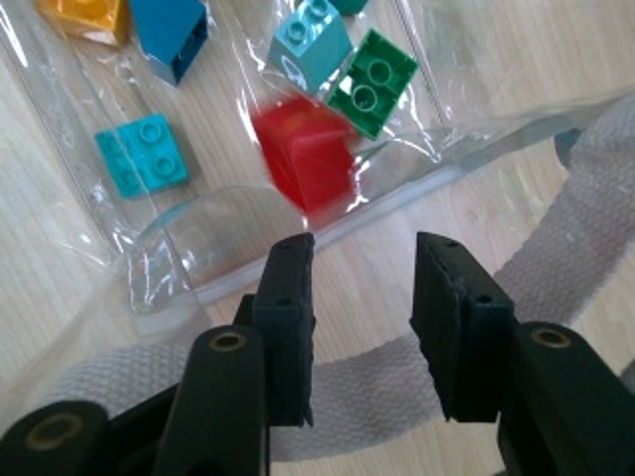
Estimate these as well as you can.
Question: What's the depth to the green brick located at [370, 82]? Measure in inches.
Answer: Estimated at 8.6 inches.

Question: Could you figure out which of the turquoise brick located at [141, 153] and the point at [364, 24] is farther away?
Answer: I'd go with the point at [364, 24].

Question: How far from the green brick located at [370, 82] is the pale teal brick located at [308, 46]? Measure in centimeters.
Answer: About 3.7 centimeters.

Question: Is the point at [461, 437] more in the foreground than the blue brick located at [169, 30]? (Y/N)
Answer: N

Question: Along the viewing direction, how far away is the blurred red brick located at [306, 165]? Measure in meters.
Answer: 0.207 meters.

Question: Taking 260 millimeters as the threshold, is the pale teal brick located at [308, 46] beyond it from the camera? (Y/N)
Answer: N

